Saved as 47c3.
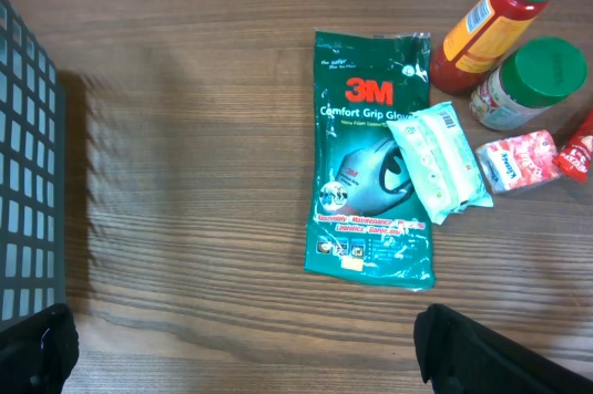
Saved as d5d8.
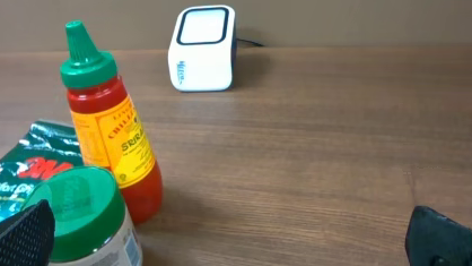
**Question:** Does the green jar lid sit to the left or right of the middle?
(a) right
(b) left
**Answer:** b

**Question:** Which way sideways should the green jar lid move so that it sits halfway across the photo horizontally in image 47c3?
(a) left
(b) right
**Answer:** a

